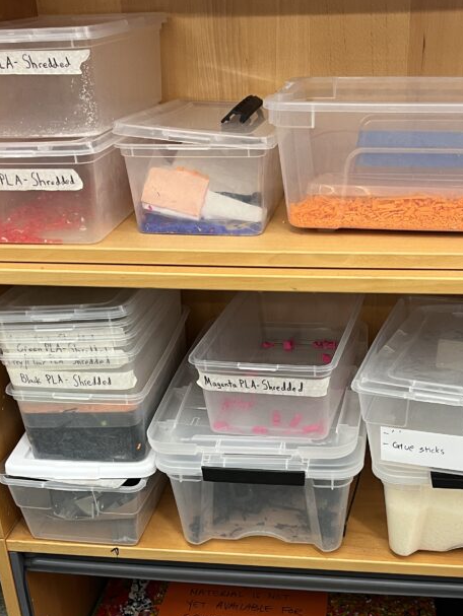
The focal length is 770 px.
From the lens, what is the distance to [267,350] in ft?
4.02

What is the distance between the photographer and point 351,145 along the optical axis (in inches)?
37.6

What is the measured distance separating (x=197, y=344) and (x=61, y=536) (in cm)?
34

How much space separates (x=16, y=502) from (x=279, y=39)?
0.78 meters

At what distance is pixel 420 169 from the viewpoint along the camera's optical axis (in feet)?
3.09

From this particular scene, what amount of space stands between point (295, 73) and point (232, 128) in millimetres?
249

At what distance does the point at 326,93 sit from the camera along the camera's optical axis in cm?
116

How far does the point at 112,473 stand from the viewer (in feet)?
3.51

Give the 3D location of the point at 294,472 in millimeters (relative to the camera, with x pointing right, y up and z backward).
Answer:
(85, -222, -1022)

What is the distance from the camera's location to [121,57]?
3.49 feet

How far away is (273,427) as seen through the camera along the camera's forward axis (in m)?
1.06

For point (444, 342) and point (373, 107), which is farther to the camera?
point (444, 342)

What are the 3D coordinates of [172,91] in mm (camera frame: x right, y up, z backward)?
(-90, 334, -1254)

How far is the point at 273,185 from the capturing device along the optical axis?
105 centimetres

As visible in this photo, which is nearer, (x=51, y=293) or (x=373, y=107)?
(x=373, y=107)

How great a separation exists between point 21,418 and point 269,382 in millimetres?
404

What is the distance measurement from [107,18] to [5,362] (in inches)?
19.6

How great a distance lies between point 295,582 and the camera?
41.6 inches

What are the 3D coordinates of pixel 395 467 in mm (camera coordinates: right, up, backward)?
(218, -212, -1000)

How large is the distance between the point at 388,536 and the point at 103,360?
0.47 m
